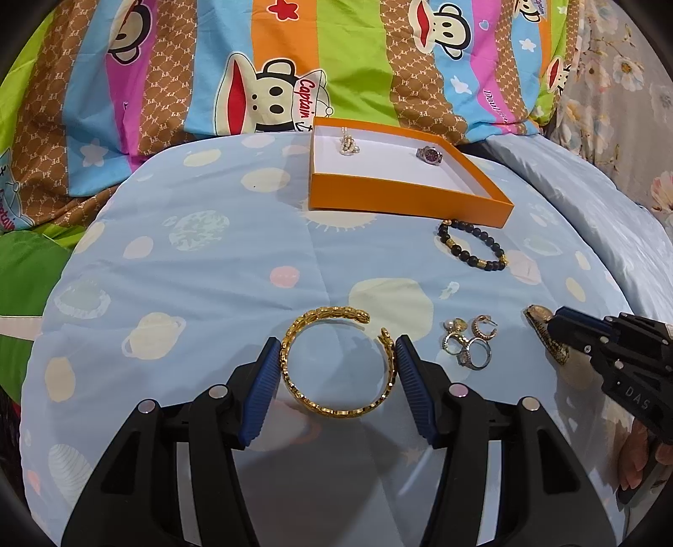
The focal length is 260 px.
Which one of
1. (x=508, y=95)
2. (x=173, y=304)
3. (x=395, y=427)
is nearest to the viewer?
(x=395, y=427)

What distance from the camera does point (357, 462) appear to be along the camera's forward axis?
3.73 inches

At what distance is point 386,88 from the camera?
42.1 cm

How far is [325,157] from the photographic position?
28.8cm

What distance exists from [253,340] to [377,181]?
148 millimetres

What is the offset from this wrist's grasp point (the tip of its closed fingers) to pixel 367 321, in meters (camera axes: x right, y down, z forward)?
(0.018, -0.008, 0.011)

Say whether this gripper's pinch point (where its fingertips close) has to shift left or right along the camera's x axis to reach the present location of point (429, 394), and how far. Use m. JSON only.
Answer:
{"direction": "right", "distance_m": 0.030}

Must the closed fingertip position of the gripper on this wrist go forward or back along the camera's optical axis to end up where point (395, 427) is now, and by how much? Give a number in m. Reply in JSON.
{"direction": "back", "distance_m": 0.023}

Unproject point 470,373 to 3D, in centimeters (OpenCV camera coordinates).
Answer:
(7.8, 5.8, 12.8)

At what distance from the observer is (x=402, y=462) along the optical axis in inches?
3.73

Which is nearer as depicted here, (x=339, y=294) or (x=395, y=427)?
(x=395, y=427)

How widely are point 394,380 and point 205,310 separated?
112 millimetres

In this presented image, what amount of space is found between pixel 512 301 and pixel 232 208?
0.798 feet

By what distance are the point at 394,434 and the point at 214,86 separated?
524mm

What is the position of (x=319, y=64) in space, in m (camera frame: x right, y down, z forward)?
(-0.031, -0.390, 0.367)

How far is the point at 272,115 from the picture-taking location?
36.7cm

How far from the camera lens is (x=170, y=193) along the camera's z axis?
0.707 feet

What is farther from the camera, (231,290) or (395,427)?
(231,290)

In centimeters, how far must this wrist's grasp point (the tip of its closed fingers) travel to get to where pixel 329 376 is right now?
1.9

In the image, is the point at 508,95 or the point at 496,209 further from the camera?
the point at 508,95

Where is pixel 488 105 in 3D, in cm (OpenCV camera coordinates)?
(40.2, -44.1, 48.8)

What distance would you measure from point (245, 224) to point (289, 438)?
0.155m

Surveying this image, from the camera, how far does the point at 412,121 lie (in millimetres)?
442

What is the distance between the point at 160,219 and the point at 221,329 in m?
0.133

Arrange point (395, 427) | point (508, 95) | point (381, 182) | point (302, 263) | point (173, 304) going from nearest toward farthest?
point (395, 427) < point (173, 304) < point (302, 263) < point (381, 182) < point (508, 95)

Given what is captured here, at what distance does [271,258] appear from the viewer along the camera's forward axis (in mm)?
172

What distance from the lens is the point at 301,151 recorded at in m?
0.297
